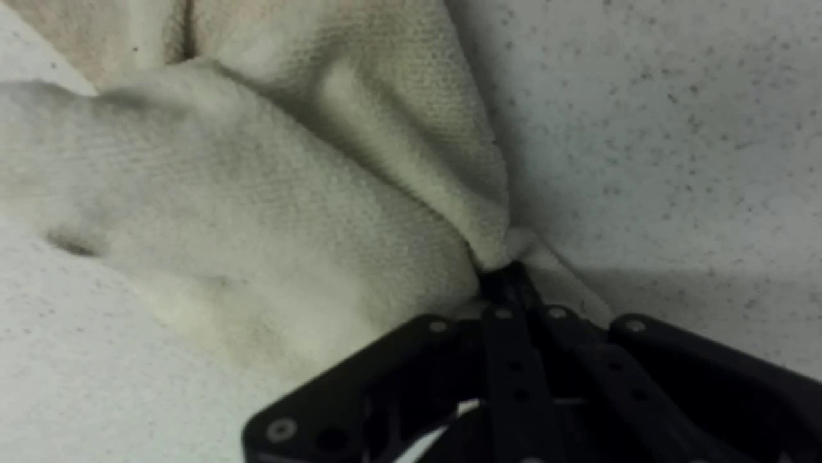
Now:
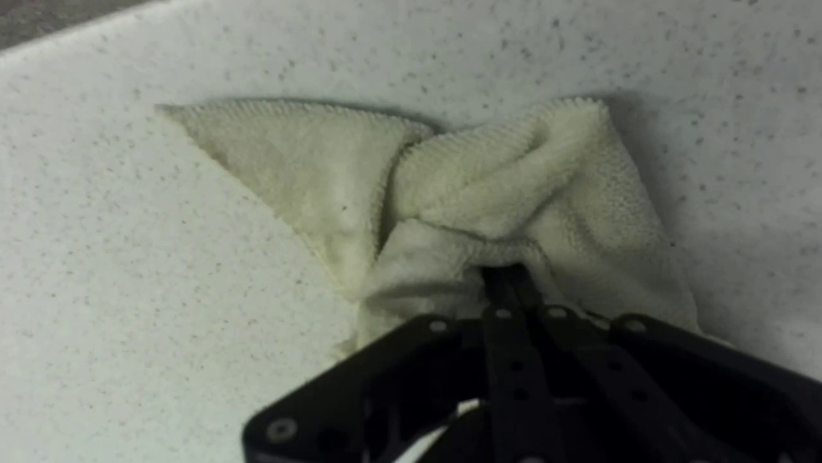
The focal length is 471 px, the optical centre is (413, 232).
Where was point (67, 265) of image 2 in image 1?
out of view
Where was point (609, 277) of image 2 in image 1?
[409, 184]
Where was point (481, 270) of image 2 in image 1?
moved
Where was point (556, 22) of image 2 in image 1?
out of view
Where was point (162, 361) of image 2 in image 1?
out of view
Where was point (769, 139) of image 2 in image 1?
[584, 57]
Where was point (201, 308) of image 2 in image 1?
out of view
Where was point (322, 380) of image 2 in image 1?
on the gripper
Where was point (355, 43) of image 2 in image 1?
out of view
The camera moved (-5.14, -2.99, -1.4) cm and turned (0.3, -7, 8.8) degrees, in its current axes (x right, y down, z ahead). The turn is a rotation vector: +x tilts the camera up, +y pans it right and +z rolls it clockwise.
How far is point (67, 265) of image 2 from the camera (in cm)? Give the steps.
In image 1: out of view, so can't triangulate
Depth ≈ 21.2 cm
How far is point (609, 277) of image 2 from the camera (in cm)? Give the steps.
In image 1: (409, 184)
Lens distortion: small
Without the rotation = (409, 184) rotated by (-0.3, 7, -8.8) degrees = (459, 183)
Shift in x = 459 − 609 = -150 px
Pixels from centre = 459 − 413 = 46 px
Depth = (focal length × move right − pixels from centre × move ahead) / shift = (471 × (-5.14) − 46 × (-1.4)) / (-150) = (-2420.94 − (-64.4)) / (-150) = -2356.54 / (-150) = 15.7 cm
